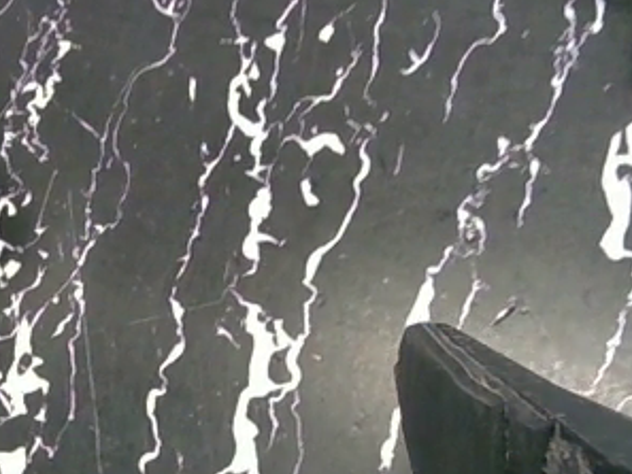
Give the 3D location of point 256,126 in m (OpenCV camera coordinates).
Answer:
(-0.025, -0.044, 0.337)

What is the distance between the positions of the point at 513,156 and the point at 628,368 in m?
0.083

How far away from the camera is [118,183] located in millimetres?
342

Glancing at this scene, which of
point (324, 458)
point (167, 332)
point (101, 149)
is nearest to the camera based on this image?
point (324, 458)

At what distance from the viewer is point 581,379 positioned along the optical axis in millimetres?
293

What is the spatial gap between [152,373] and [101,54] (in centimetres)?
14.3

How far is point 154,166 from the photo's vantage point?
0.341m

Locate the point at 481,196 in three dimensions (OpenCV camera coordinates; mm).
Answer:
(59, -15, 315)

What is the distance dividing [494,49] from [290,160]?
87 mm

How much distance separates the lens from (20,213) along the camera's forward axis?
1.137 ft

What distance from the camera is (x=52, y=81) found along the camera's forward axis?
1.182ft

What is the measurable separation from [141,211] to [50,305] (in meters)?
0.054

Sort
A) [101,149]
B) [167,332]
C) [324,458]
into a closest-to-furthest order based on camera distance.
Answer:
[324,458], [167,332], [101,149]

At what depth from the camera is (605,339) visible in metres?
0.295

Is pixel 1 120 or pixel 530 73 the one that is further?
pixel 1 120

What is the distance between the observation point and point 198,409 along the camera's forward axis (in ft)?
1.025

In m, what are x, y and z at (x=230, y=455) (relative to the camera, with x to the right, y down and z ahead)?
(-0.032, 0.080, 0.306)

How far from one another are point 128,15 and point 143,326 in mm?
139

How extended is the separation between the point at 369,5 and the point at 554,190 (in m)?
0.104

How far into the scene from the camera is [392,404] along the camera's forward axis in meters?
0.301

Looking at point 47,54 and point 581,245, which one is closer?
point 581,245

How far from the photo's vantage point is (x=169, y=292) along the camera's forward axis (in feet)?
1.070

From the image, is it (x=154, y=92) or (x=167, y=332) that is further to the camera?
(x=154, y=92)
